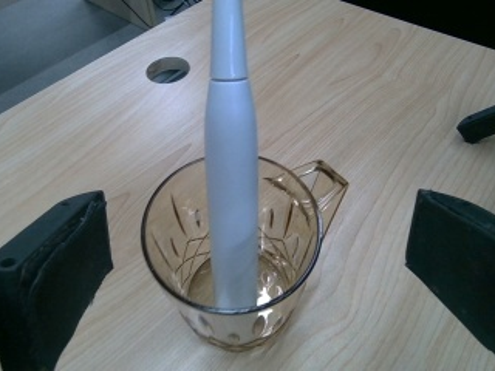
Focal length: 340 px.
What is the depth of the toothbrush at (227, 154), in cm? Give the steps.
Actual size: about 2.2 cm
Edges: (206, 154), (257, 154)
Size in pixels = 257 - 206 = 51 px
Distance from the camera = focal length * actual size / size in pixels = 340 * 2.2 / 51 = 14.7 cm
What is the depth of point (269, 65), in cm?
37.0
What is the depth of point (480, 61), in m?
0.353
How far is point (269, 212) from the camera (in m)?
0.191
